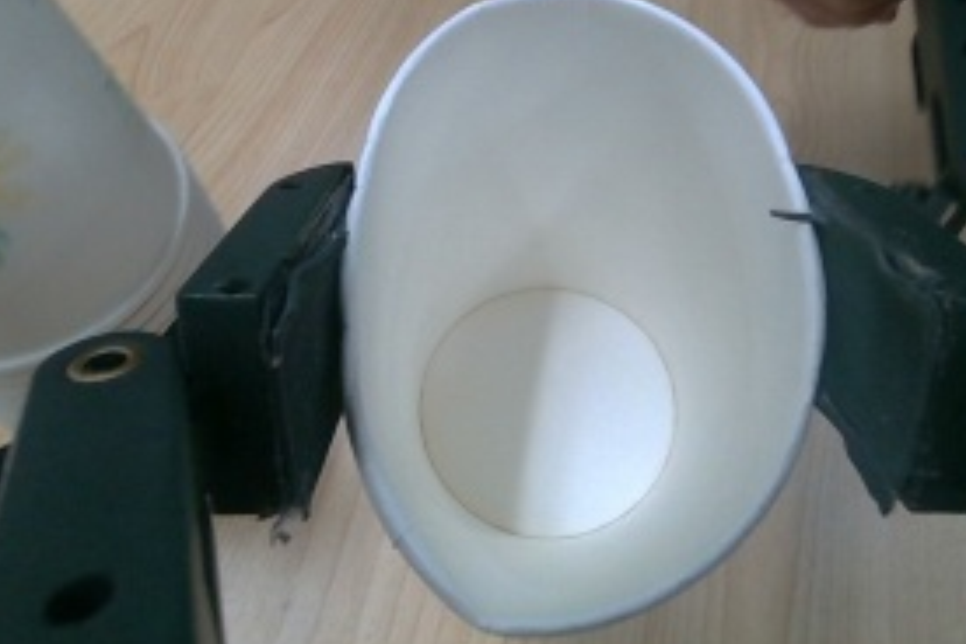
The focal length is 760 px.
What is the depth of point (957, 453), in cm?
7.7
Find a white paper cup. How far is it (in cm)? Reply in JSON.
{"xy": [582, 285], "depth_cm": 15.2}
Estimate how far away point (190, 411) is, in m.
0.070
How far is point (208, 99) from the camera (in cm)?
31.3
